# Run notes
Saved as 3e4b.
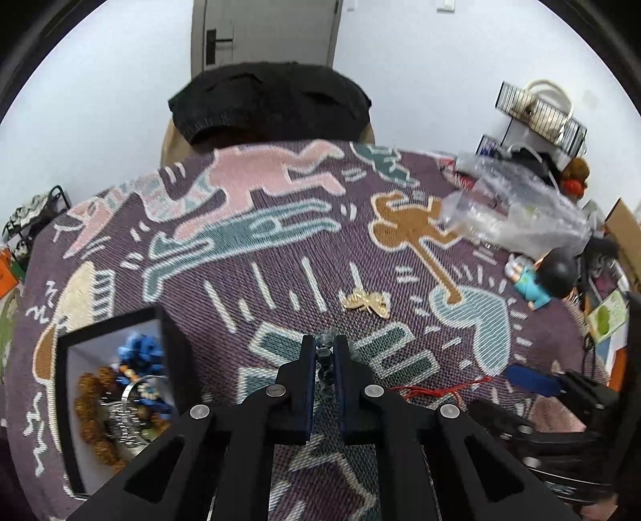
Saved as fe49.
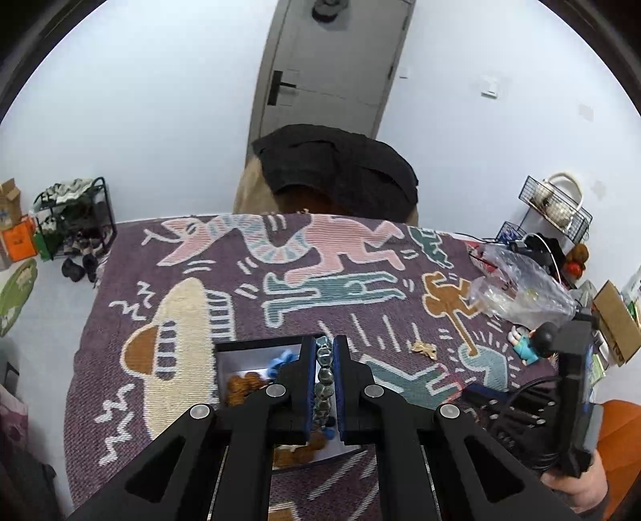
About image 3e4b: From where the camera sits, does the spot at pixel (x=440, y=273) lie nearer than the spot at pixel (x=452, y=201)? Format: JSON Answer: {"estimate": true}
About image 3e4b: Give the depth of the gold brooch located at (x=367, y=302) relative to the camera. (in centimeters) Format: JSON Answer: {"estimate_cm": 21}
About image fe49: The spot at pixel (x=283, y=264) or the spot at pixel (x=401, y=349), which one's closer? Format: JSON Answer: {"estimate": "spot at pixel (x=401, y=349)"}
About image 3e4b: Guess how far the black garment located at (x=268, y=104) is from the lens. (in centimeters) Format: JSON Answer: {"estimate_cm": 44}
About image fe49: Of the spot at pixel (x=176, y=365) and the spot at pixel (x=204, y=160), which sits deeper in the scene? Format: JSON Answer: {"estimate": "spot at pixel (x=204, y=160)"}
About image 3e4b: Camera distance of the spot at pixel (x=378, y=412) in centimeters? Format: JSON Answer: {"estimate_cm": 7}
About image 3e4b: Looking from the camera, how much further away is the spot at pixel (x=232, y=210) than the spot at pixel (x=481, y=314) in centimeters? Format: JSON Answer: {"estimate_cm": 5}
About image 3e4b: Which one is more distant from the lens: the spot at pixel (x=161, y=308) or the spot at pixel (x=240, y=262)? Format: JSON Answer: {"estimate": "spot at pixel (x=240, y=262)"}
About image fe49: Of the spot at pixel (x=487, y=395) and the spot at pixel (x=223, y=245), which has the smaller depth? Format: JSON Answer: {"estimate": "spot at pixel (x=487, y=395)"}
